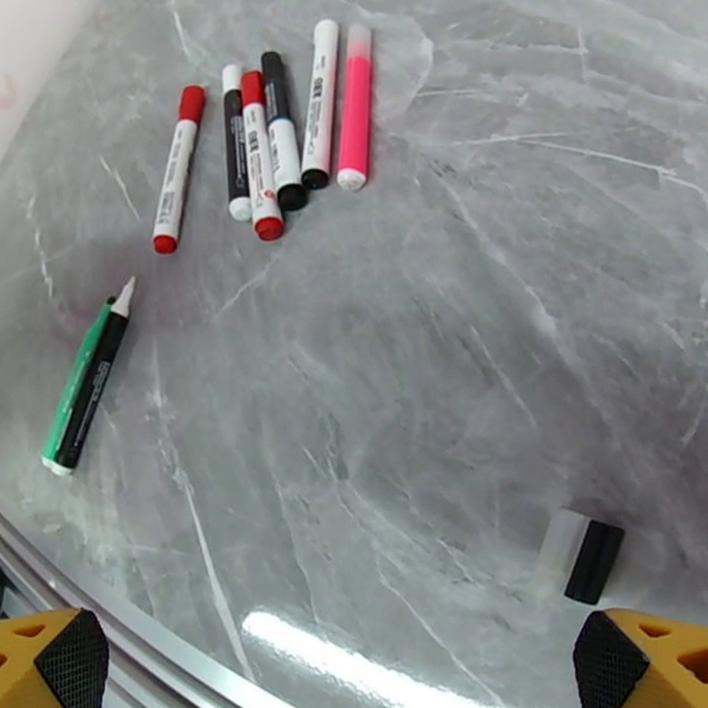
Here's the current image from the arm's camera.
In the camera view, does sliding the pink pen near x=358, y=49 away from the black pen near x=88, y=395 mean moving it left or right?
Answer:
right
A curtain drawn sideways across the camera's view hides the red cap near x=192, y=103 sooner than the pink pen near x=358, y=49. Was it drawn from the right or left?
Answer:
left
